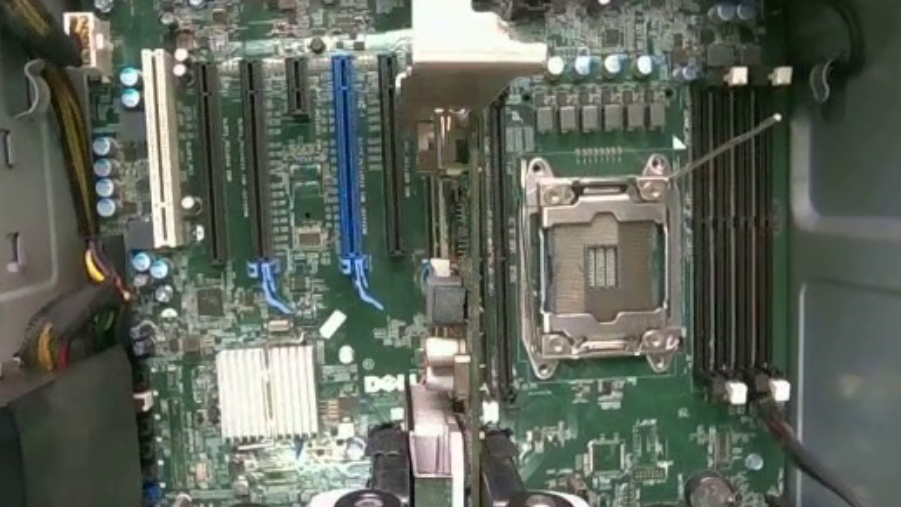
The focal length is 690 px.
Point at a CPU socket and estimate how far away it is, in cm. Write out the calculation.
Position in the image: (602, 236)
Edges: (599, 178), (603, 356)
Size in pixels = √((603 − 599)² + (356 − 178)²) = 178 px
True size ≈ 8.2 cm
Distance = focal length × true size / size in pixels = 690 × 8.2 / 178 = 31.8 cm
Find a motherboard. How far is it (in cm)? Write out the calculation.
Position in the image: (520, 256)
Edges: (101, 225), (783, 215)
Size in pixels = √((783 − 101)² + (225 − 215)²) = 682 px
True size ≈ 31.4 cm
Distance = focal length × true size / size in pixels = 690 × 31.4 / 682 = 31.8 cm
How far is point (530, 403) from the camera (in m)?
0.322
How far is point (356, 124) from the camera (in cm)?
30.9
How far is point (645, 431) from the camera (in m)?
0.325
